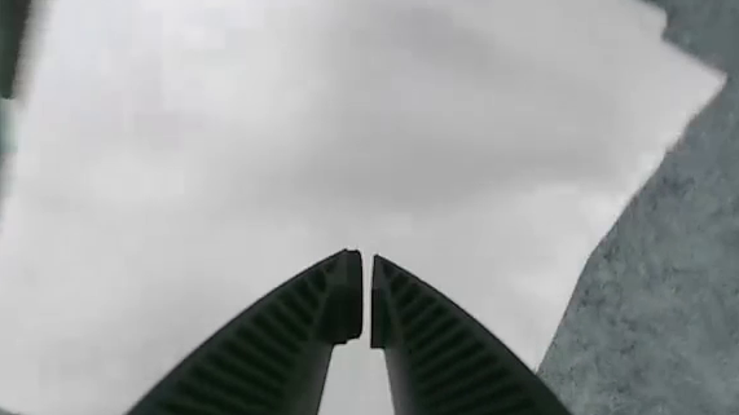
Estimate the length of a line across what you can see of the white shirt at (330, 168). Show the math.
Physical size ≈ 19.6 cm
Edge pixels: (14, 98), (607, 231)
Apparent size = sqrt((607 - 14)^2 + (231 - 98)^2) = 608 px
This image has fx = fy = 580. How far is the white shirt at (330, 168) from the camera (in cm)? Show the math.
Distance from the camera = focal length * physical size / apparent size = 580 * 19.6 / 608 = 18.7 cm
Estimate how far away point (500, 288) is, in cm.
20.8
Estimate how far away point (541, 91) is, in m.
0.190
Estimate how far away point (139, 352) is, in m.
0.203
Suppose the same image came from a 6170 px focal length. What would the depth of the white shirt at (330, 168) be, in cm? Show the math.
Distance from the camera = focal length * physical size / apparent size = 6170 * 19.6 / 608 = 198.9 cm
